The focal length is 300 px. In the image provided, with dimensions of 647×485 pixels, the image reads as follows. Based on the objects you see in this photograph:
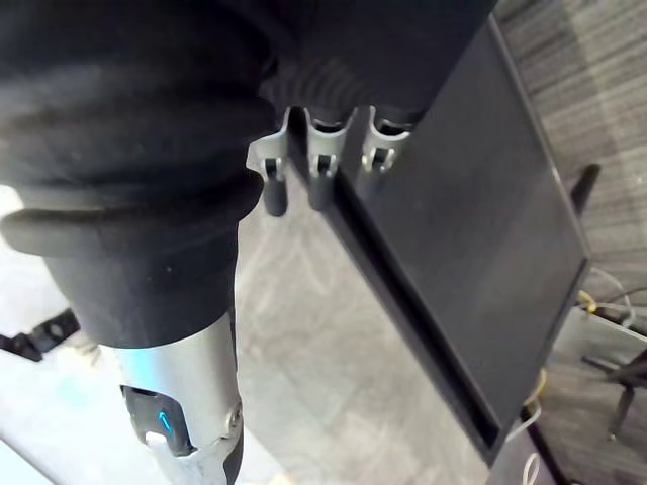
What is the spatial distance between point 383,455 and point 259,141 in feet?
0.852

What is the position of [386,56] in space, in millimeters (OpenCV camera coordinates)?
(17, -46, 72)

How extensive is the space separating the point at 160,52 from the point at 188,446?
0.280ft

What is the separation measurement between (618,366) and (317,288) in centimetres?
92.6

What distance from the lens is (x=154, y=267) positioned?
0.188 feet

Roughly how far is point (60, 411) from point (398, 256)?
2.026 ft

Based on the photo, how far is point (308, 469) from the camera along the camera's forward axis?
0.712 ft

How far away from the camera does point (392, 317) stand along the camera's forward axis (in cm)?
25.9

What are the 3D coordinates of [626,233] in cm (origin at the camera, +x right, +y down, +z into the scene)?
(62.8, -3.3, 59.8)

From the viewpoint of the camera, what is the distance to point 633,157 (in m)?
0.513

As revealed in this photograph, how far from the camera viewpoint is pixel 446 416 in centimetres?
28.5

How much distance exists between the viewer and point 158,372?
6.7 centimetres

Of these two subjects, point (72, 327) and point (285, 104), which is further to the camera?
point (72, 327)

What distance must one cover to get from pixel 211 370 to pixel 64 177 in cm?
5.1

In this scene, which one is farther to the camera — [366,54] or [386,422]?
[386,422]

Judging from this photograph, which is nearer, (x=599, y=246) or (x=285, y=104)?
(x=285, y=104)

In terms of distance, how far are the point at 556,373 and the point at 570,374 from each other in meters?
0.039

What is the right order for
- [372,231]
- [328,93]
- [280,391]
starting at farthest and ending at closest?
[372,231] > [280,391] > [328,93]

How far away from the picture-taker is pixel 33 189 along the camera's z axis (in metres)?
0.051

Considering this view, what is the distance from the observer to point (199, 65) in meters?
0.046

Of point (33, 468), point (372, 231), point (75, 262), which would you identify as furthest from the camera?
point (33, 468)

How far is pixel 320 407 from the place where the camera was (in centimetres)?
22.4

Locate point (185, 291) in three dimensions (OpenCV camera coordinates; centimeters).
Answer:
(-2.6, 0.8, 6.4)
